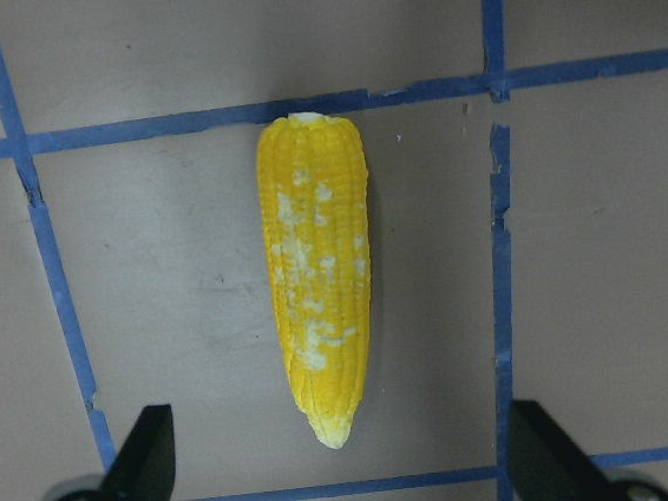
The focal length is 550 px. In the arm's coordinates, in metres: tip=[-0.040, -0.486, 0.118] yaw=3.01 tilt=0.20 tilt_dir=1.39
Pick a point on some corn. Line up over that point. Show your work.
Corn: pixel (312, 173)
Where the gripper would land: (322, 286)
Offset right in the picture ≈ -0.005 m
Offset up in the picture ≈ 0.054 m
Picture right, in the arm's axes = (cos(yaw), sin(yaw)) = (cos(3.01), sin(3.01)) = (-0.991, 0.131)
Picture up, in the arm's axes = (-sin(yaw), cos(yaw)) = (-0.131, -0.991)
Move = offset right × picture right + offset up × picture up = -0.005 × (-0.991, 0.131) + 0.054 × (-0.131, -0.991) = (-0.002, -0.054) m
Target = tip + move = (-0.040, -0.486) + (-0.002, -0.054) = (-0.042, -0.540) m
Distance to move = √((-0.002)² + (-0.054)²) = 0.054 m
Lined up before the move (within 0.02 m)? 0.054 ≥ 0.02, so no
